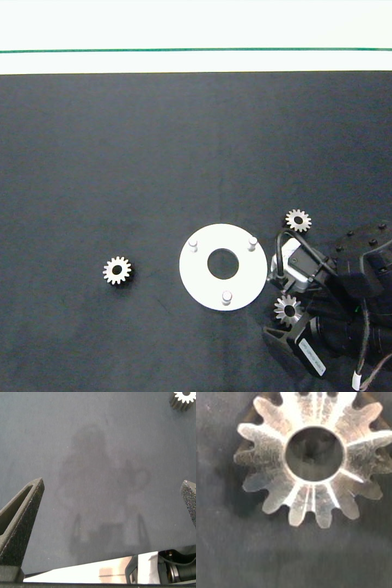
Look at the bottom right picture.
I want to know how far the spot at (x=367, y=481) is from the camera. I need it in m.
About 0.115 metres from the camera.
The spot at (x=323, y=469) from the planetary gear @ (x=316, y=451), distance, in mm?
About 6 millimetres, straight-line.
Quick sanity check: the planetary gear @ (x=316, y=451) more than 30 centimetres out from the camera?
No
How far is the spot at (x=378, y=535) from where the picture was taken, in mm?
Its depth is about 145 millimetres.
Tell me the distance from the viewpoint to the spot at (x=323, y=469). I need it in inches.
Depth: 4.8 inches.
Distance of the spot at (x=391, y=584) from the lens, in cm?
15.2 centimetres, roughly.
